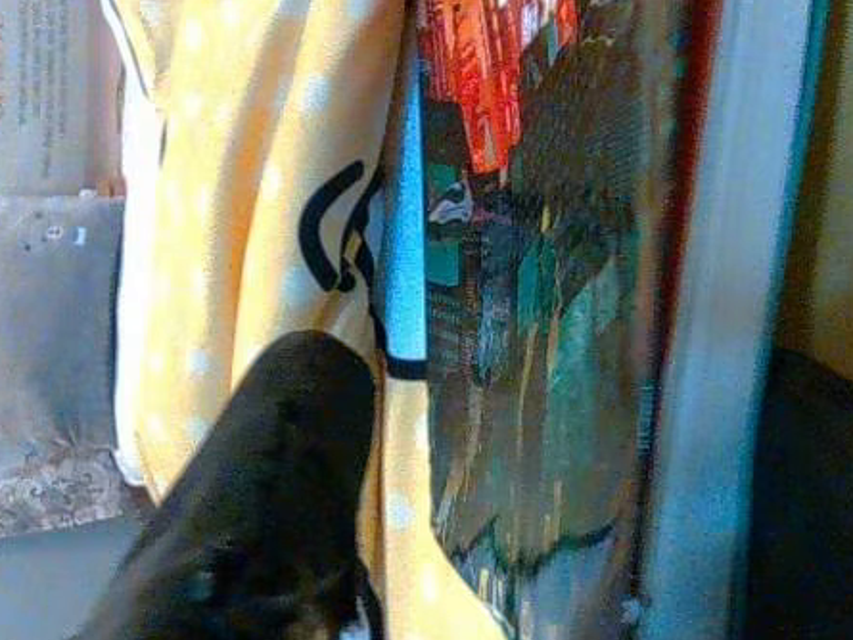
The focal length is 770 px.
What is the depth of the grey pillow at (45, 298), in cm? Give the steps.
Physical size: about 32.7 cm
Edges: (41, 442), (48, 197)
Apparent size = sqrt((48 - 41)^2 + (442 - 197)^2) = 245 px
Distance from the camera = focal length * physical size / apparent size = 770 * 32.7 / 245 = 102.8 cm
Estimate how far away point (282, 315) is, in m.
0.219
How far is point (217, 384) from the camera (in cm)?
25.1
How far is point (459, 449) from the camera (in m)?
0.192
